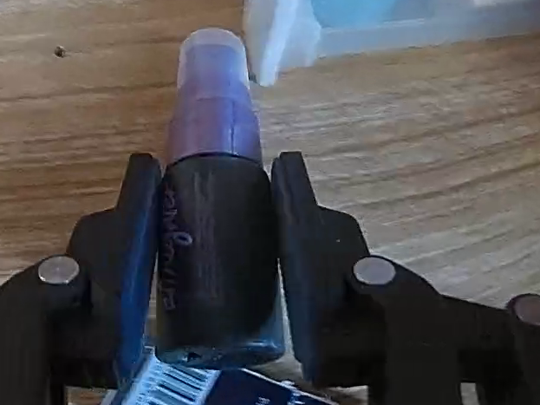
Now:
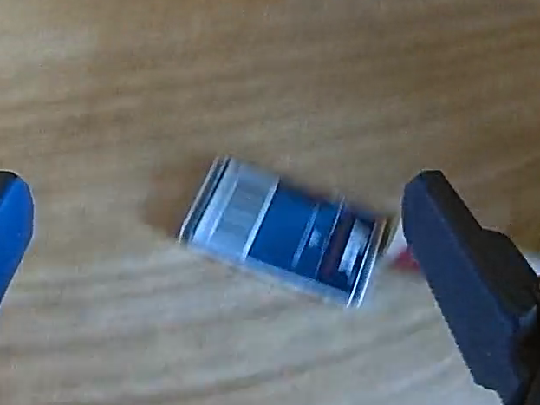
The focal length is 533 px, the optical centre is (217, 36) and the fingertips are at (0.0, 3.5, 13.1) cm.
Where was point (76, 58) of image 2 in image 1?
out of view
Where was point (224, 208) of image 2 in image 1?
[153, 391]
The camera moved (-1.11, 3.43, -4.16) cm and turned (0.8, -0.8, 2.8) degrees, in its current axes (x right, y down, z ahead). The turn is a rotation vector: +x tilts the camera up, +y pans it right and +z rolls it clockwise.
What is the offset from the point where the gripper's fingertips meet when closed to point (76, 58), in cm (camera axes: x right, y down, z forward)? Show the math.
Same point in image 1: out of view, so can't triangulate
Depth by eye ≈ 17.8 cm
Right of the camera = (x − centre x) × depth / focal length = (76 − 217) × 17.8 / 533 = -4.7 cm
Down from the camera = (y − centre y) × depth / focal length = (58 − 36) × 17.8 / 533 = 0.7 cm
Offset = (right, down, depth) − fingertips = (-4.7, 0.7, 17.8) − (0.0, 3.5, 13.1) = (-4.7, -2.8, 4.7) cm
Between the fingers? no
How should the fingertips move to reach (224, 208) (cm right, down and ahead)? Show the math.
Same point in image 1: (153, 391)
Lens distortion: too large to triangulate
Depth by eye ≈ 13.9 cm
Right of the camera ≈ 0.2 cm
Down from the camera ≈ 4.7 cm
Offset = (right, down, depth) − fingertips = (0.2, 4.7, 13.9) − (0.0, 3.5, 13.1) = (0.2, 1.2, 0.8) cm
Between the fingers? maybe
